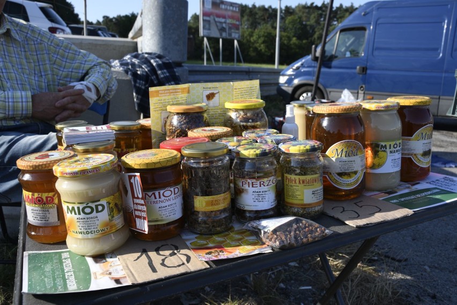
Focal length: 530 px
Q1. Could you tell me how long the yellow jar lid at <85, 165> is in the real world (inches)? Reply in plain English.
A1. around 3.2 inches

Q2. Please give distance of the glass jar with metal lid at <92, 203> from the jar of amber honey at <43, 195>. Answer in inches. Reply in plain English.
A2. I get 3.7 inches.

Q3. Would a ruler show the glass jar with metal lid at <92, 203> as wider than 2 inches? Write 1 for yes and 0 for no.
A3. 1

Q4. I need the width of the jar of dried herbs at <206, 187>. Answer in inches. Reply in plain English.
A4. Around 2.4 inches, I'd say.

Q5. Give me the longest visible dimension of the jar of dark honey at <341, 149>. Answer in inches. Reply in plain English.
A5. 5.9 inches, roughly.

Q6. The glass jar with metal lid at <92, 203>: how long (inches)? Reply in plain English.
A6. It comes to about 5.0 inches.

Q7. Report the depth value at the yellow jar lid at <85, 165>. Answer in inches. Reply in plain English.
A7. About 26.1 inches.

